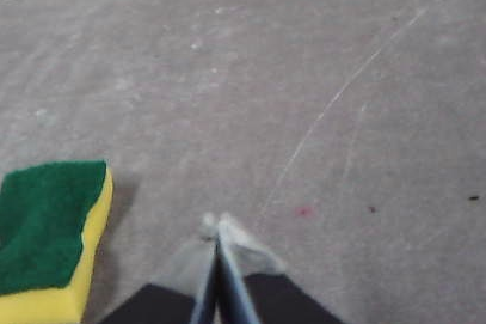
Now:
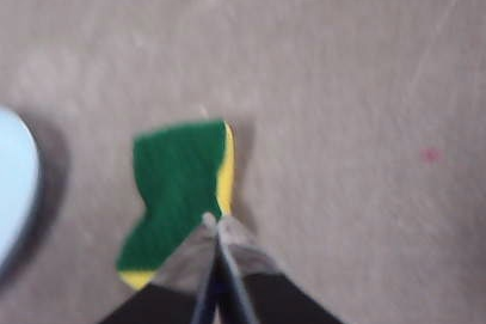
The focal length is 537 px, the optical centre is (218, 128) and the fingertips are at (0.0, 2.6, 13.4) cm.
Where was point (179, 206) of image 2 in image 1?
[37, 234]
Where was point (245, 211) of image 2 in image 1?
[111, 258]
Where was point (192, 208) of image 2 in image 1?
[51, 236]
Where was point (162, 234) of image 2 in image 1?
[10, 262]
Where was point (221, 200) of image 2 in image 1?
[86, 237]
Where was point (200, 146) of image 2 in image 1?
[75, 177]
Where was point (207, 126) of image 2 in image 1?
[87, 163]
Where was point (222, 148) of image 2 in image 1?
[99, 184]
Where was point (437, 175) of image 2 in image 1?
[308, 227]
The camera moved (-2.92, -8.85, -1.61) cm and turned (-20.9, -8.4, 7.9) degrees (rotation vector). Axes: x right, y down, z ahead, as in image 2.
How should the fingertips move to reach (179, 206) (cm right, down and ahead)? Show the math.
In image 1: (37, 234)
Lens distortion: small
Without the rotation = (37, 234) rotated by (20.9, 8.4, -7.9) degrees = (125, 53)
Disparity in y = 53 - 206 = -153 px
Pixels from centre = 53 - 128 = -75 px
Depth = (focal length * move down - pixels from centre * move ahead) / disparity = (537 * (-8.85) - (-75) * (-1.61)) / (-153) = (-4752.45 - 120.75) / (-153) = -4873.2 / (-153) = 31.9 cm
Right of the camera = (x - centre x) * depth / focal length = (179 - 218) * 31.9 / 537 = -2.3 cm
Down from the camera = (y - centre y) * depth / focal length = (206 - 128) * 31.9 / 537 = 4.6 cm
Offset = (right, down, depth) - fingertips = (-2.3, 4.6, 31.9) - (0.0, 2.6, 13.4) = (-2.3, 2.0, 18.5) cm
If I closed now, would that point be between the fingertips? no
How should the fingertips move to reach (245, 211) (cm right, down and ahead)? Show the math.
In image 1: (111, 258)
Lens distortion: small
Without the rotation = (111, 258) rotated by (20.9, 8.4, -7.9) degrees = (198, 67)
Disparity in y = 67 - 211 = -144 px
Pixels from centre = 67 - 128 = -61 px
Depth = (focal length * move down - pixels from centre * move ahead) / disparity = (537 * (-8.85) - (-61) * (-1.61)) / (-144) = (-4752.45 - 98.21) / (-144) = -4850.66 / (-144) = 33.7 cm
Right of the camera = (x - centre x) * depth / focal length = (245 - 218) * 33.7 / 537 = 1.7 cm
Down from the camera = (y - centre y) * depth / focal length = (211 - 128) * 33.7 / 537 = 5.2 cm
Offset = (right, down, depth) - fingertips = (1.7, 5.2, 33.7) - (0.0, 2.6, 13.4) = (1.7, 2.6, 20.3) cm
If I closed now, would that point be between the fingertips? no
